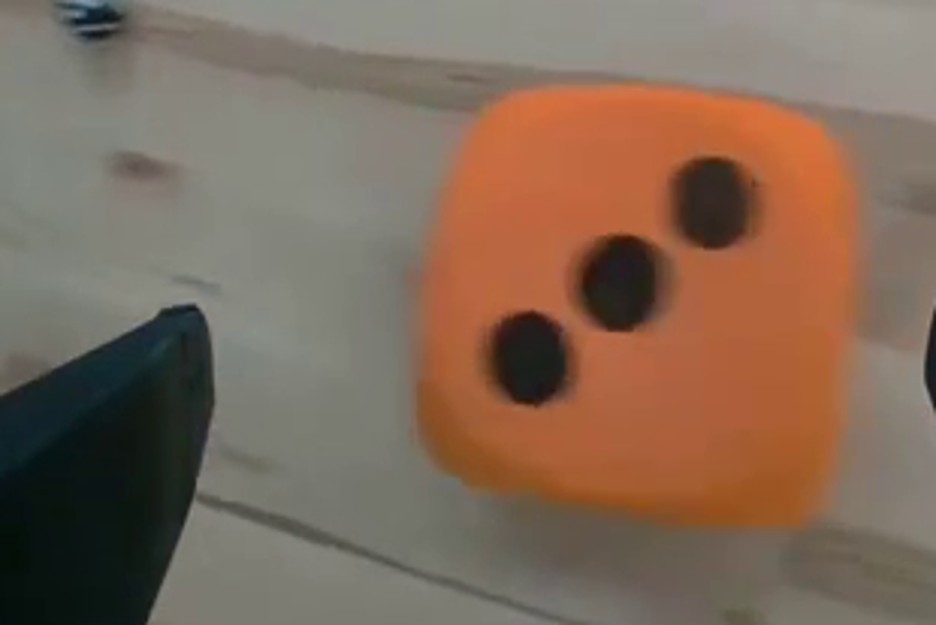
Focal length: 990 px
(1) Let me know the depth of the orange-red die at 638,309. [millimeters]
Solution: Roughly 179 mm from the viewpoint.
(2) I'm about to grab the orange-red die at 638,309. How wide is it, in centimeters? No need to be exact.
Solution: roughly 8 cm
